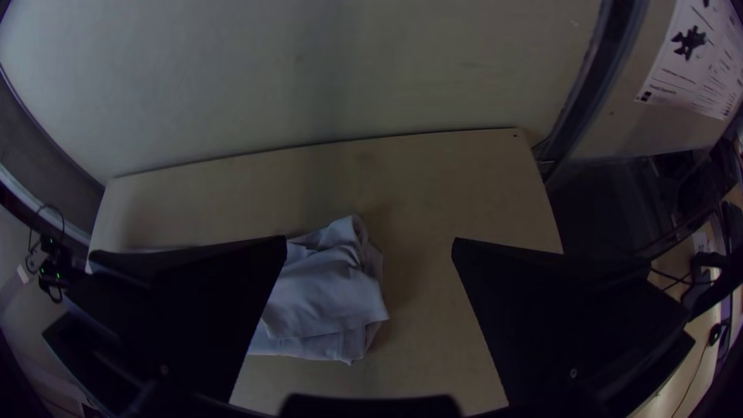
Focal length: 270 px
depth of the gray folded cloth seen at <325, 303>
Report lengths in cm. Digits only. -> 33
